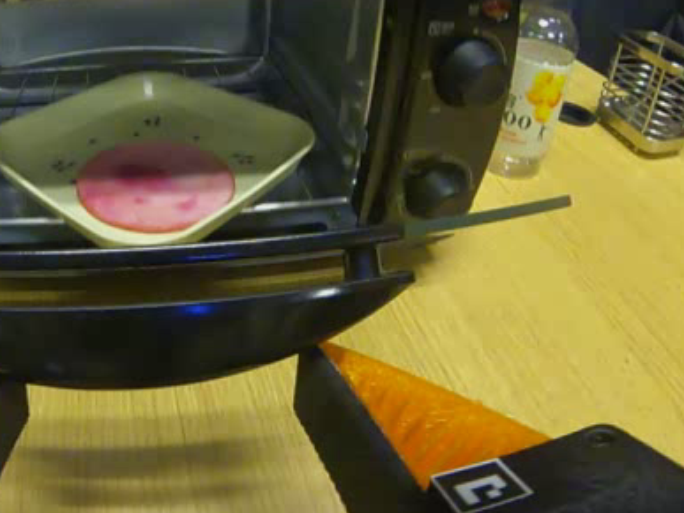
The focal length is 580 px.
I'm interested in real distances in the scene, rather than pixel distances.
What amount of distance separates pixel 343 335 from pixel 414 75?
149 mm

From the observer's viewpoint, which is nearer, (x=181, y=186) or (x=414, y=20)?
(x=414, y=20)

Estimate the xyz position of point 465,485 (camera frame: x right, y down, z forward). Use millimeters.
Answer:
(24, 46, 91)

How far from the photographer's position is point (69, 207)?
247 mm

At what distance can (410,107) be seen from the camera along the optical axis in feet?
0.835

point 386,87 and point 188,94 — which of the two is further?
point 188,94

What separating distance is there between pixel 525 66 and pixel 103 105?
0.288 metres

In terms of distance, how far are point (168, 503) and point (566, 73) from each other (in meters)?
0.381

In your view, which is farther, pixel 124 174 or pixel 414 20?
pixel 124 174

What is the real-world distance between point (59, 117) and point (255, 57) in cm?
19.0

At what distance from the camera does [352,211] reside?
0.988 feet

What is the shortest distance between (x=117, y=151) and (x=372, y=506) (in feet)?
0.802

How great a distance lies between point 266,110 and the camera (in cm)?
31.1

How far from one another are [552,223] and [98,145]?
31.0 cm

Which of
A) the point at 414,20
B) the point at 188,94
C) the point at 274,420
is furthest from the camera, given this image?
the point at 188,94

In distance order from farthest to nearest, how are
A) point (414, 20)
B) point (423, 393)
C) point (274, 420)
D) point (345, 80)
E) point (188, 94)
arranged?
1. point (188, 94)
2. point (345, 80)
3. point (274, 420)
4. point (414, 20)
5. point (423, 393)

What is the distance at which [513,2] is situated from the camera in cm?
22.9

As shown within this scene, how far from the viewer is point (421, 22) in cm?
22.3

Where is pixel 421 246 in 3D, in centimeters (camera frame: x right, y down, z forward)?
(5.0, -0.5, 35.6)

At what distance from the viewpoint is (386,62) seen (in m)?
0.243

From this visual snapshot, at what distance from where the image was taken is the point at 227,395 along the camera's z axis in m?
0.257

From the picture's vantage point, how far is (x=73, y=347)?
10.6cm

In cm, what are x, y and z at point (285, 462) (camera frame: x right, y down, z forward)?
(-1.8, 10.3, 23.5)
